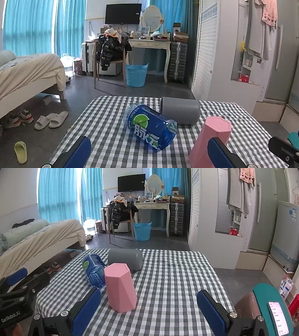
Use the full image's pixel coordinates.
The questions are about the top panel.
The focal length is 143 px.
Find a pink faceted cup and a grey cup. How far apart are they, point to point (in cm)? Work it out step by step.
Pink faceted cup: pixel (201, 149), depth ≈ 22.4 cm
Grey cup: pixel (181, 110), depth ≈ 35.1 cm
Difference across the image ≈ 5.8 cm
Depth difference = 35.1 - 22.4 = 12.7 cm
Total distance = sqrt(difference across the image^2 + depth difference^2) = sqrt(5.8^2 + 12.7^2) = 14.0 cm
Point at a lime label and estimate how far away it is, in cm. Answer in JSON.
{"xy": [150, 126], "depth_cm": 27.6}
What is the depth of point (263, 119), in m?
1.32
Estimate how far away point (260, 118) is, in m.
1.32
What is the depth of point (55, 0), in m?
2.38
